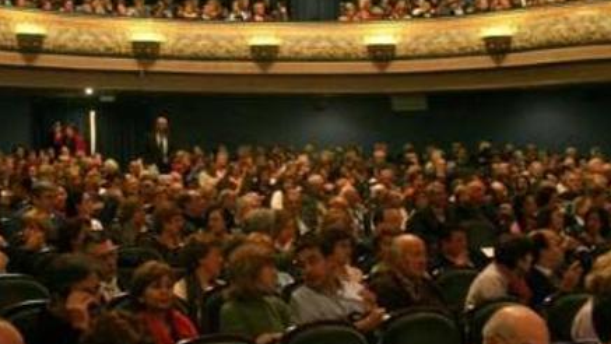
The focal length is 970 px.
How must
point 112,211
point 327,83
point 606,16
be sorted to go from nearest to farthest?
point 112,211 → point 606,16 → point 327,83

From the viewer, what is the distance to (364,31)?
2109 cm

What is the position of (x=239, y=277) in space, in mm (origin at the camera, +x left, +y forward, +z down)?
(338, 4992, 539)

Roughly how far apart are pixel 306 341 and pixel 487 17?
16.3m

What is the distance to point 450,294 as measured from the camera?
644 centimetres

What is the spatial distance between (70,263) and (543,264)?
10.5 ft

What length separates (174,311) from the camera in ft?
15.7

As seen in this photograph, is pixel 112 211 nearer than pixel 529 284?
No

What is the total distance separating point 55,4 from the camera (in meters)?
19.7

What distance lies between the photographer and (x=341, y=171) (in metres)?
14.4

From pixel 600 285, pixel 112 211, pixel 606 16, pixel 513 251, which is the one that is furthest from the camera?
pixel 606 16

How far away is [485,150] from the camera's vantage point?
58.9 ft

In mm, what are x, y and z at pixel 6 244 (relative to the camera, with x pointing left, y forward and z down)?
(2315, 7464, 557)

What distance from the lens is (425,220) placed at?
27.6 feet

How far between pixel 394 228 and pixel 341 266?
157 cm

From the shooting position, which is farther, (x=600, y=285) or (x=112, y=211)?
(x=112, y=211)

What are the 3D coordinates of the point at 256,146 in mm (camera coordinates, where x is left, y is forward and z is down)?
(1174, 23202, -621)

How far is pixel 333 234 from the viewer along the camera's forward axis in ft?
18.5

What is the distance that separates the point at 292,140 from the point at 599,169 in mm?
11446

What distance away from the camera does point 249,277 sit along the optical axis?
4.99m

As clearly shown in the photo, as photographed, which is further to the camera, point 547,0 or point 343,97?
point 343,97

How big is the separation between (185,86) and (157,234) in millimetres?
13286

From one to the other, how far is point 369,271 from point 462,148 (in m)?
13.1
